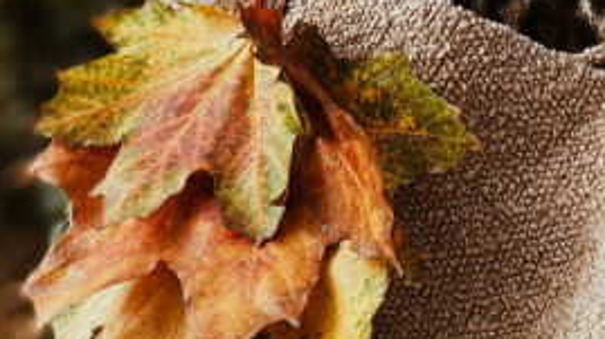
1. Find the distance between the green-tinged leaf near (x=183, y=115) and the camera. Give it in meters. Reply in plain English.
The camera is 0.820 m from the green-tinged leaf near (x=183, y=115).
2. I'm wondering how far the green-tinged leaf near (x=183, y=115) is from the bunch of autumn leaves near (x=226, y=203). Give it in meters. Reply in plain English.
That's roughly 0.046 m.
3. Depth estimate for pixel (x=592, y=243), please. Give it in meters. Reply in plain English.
Somewhere near 0.798 m.
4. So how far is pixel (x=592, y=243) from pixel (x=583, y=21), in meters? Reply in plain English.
Straight line: 0.101 m.
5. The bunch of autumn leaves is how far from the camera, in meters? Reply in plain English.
Its depth is about 0.797 m.
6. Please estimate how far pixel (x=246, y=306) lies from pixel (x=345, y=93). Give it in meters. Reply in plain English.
Around 0.104 m, point to point.
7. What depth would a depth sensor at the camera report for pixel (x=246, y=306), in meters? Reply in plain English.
Its depth is about 0.782 m.
